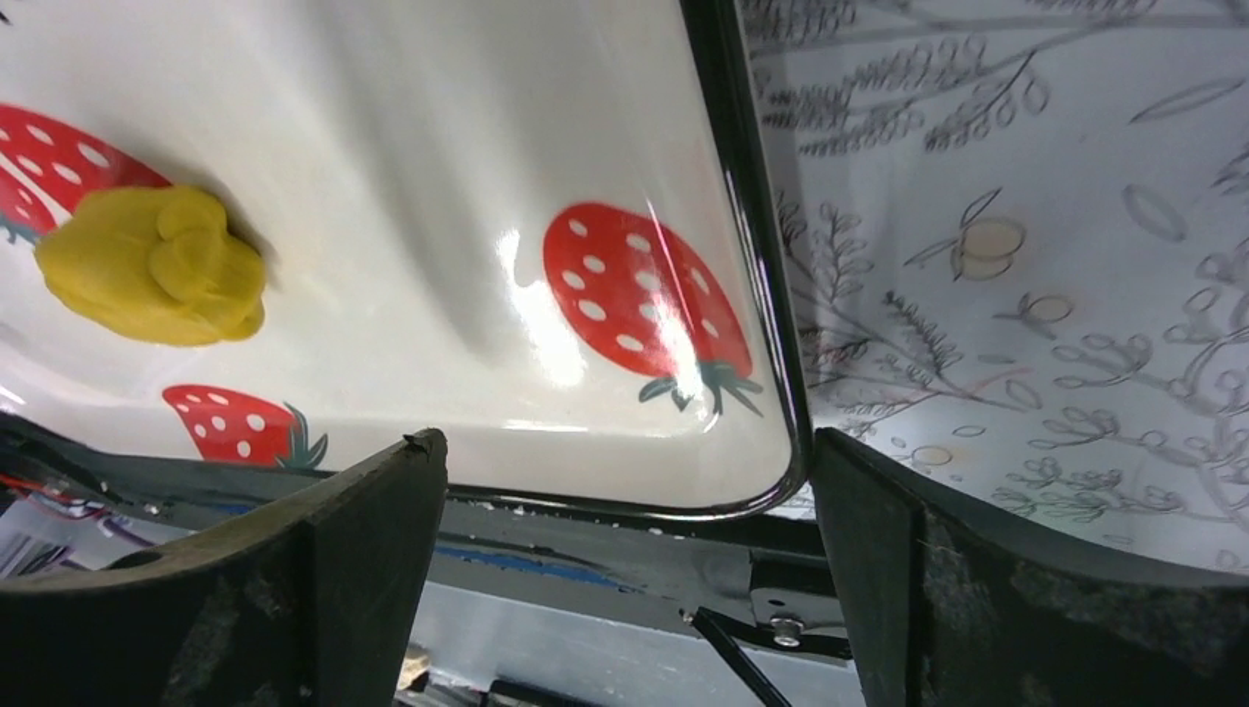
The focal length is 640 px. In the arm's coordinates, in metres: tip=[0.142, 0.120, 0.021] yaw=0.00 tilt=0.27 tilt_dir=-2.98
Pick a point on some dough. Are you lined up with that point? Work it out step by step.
Dough: at (156, 265)
Where the gripper would land: (644, 383)
Gap right in the picture ≈ -0.099 m
Gap up in the picture ≈ 0.040 m
Picture right, in the arm's axes = (cos(yaw), sin(yaw)) = (cos(0.00), sin(0.00)) = (1.000, 0.000)
Picture up, in the arm's axes = (-sin(yaw), cos(yaw)) = (0.000, 1.000)
Move = gap right × picture right + gap up × picture up = -0.099 × (1.000, 0.000) + 0.040 × (0.000, 1.000) = (-0.099, 0.040) m
Target = tip + move = (0.142, 0.120) + (-0.099, 0.040) = (0.043, 0.160) m
Length of the move = √((-0.099)² + 0.040²) = 0.107 m
Lined up (within 0.02 m)? 0.107 ≥ 0.02, so no
